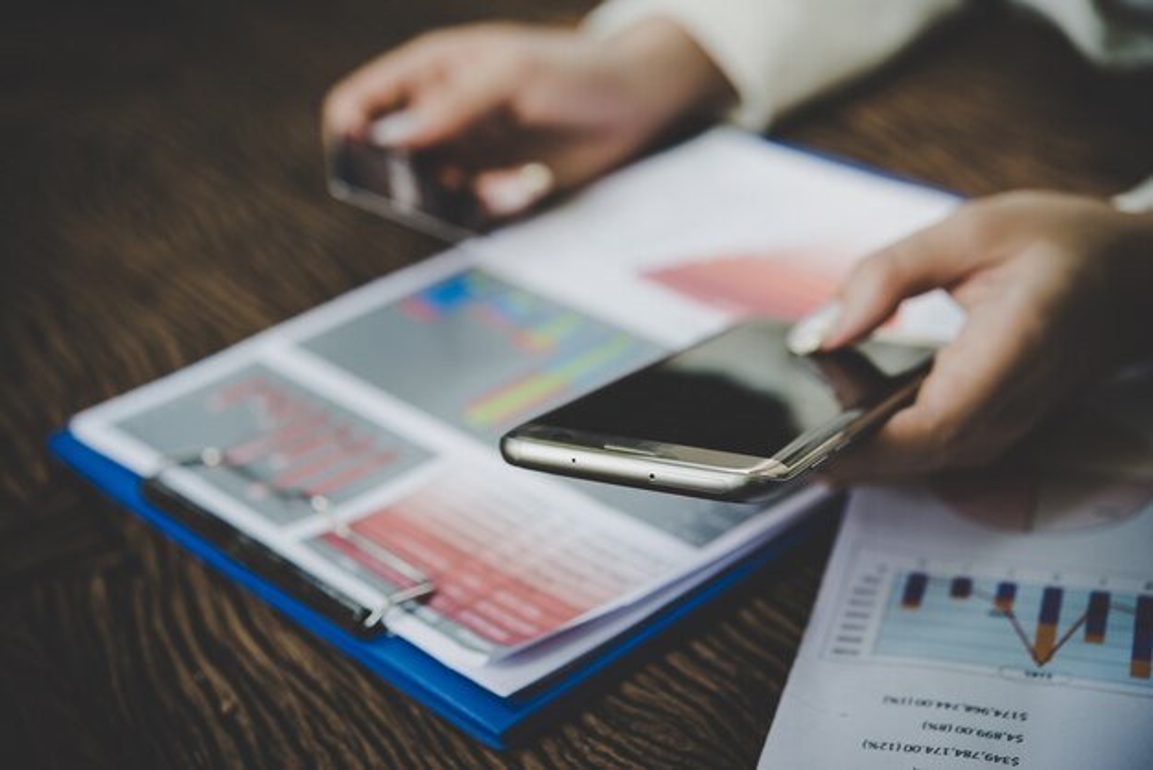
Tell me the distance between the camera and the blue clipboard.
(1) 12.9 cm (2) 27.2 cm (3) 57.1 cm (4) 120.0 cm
(3)
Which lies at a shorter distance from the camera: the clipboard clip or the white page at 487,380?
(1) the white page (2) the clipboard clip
(2)
